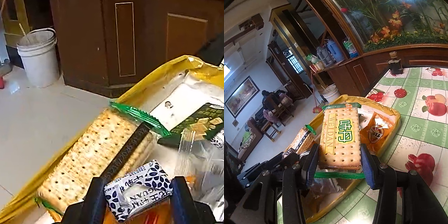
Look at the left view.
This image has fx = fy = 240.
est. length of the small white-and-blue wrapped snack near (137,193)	3.3 cm
